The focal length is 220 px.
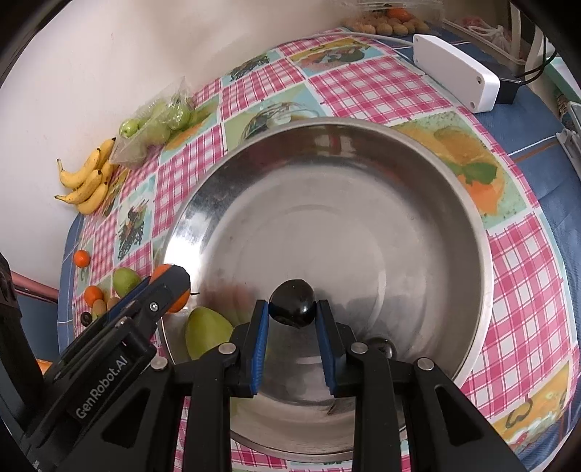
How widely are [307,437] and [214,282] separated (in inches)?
5.47

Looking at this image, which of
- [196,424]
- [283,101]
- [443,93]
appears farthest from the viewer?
[283,101]

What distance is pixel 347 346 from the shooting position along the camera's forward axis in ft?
0.256

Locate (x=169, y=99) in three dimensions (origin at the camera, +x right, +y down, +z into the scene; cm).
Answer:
(-23.8, -29.7, 31.9)

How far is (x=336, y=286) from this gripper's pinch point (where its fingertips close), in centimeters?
3.5

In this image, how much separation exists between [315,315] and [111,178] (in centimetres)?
58.4

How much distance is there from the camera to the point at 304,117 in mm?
198

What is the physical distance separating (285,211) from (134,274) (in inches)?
7.28

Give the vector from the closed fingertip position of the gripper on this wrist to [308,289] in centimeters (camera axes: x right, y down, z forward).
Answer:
(0.9, -1.5, -1.0)

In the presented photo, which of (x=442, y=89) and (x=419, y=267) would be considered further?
(x=442, y=89)

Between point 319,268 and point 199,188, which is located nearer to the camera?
point 319,268

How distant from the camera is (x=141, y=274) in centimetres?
23.0

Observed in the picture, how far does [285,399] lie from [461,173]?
21.1cm

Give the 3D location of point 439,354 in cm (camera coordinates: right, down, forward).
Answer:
(8.3, 5.8, 9.2)

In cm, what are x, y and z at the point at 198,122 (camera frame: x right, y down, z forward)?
(-13.9, -19.5, 28.1)

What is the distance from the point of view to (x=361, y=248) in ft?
0.469

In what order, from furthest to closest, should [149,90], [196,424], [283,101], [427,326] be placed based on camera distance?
[149,90] > [283,101] > [427,326] > [196,424]

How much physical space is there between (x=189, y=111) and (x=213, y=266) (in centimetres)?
28.1

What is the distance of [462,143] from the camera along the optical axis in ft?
0.425

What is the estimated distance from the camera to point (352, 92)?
0.187 m

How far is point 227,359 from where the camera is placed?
0.228ft

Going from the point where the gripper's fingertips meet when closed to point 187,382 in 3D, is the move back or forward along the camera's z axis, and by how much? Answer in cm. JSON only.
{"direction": "back", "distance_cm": 6.8}

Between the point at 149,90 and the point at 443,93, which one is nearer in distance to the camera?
the point at 443,93

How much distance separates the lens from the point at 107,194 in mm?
384

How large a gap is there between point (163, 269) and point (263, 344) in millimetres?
85

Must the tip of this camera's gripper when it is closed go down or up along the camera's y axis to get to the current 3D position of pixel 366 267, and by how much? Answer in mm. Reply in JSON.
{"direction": "up", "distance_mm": 25}

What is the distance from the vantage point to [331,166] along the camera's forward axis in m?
0.162
